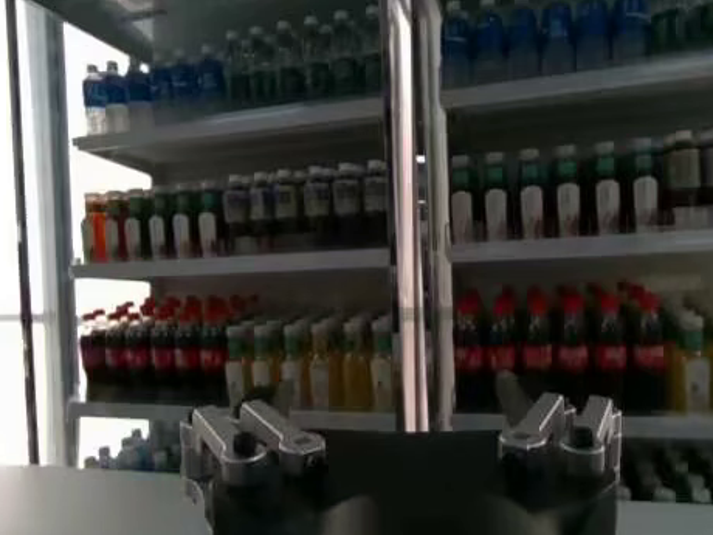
Taking 500 cm as the threshold, is the spot at pixel <62, 41> beyond it from the camera?
[a] Yes
[b] No
b
Can you see whether the spot at pixel <196, 405> or the spot at pixel <712, 144> is farther from the camera?
[a] the spot at pixel <196, 405>
[b] the spot at pixel <712, 144>
a
What's the depth to the spot at pixel <6, 162>?
[a] 355 cm
[b] 149 cm
[c] 230 cm
[d] 548 cm
c
